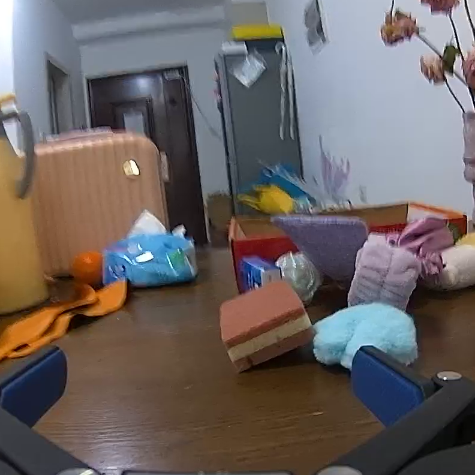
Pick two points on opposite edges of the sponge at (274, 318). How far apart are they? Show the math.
Real size ≈ 7.0 cm
Edges: (222, 342), (304, 305)
Apparent size = √((304 − 222)² + (342 − 305)²) = 90 px
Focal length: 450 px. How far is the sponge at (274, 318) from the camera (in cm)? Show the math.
Depth = focal length × real size ÷ apparent size = 450 × 7.0 ÷ 90 = 35.0 cm
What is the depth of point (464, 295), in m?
0.44
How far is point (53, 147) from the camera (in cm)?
74.2
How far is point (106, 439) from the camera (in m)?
0.27
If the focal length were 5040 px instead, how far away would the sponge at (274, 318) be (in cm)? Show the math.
Depth = focal length × real size ÷ apparent size = 5040 × 7.0 ÷ 90 = 392.0 cm
